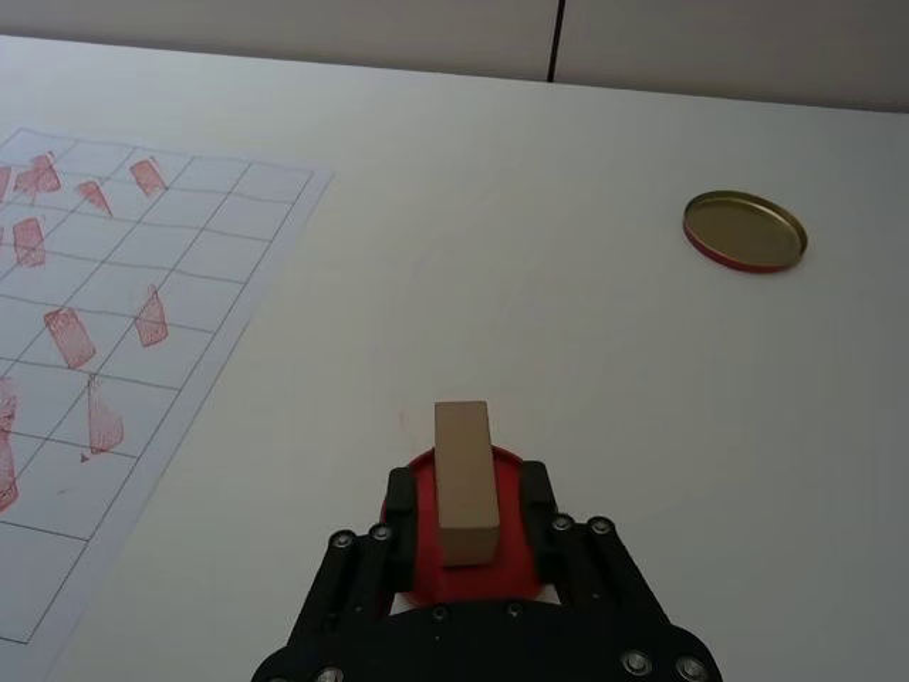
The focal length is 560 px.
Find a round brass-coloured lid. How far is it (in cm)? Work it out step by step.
Pixel: (736, 228)
Edges: (685, 217), (806, 247)
Apparent size = √((806 - 685)² + (247 - 217)²) = 125 px
Physical size ≈ 6.4 cm
Distance from the camera = focal length × physical size / apparent size = 560 × 6.4 / 125 = 28.7 cm
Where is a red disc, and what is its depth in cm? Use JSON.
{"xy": [475, 586], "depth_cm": 16.6}
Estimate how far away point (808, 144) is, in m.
0.36
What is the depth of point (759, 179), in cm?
33.9
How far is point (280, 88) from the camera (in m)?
0.39
